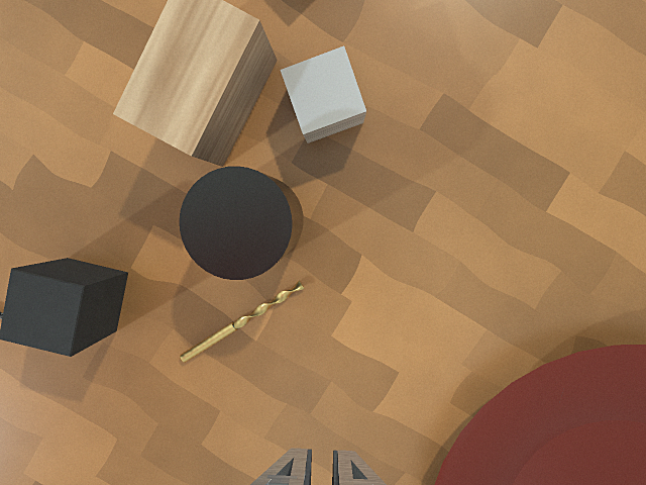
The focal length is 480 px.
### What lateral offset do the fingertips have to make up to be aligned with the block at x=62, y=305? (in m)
0.098 meters to the left

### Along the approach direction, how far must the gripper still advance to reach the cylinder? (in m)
0.039 meters

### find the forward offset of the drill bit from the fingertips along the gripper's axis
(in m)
0.086 meters

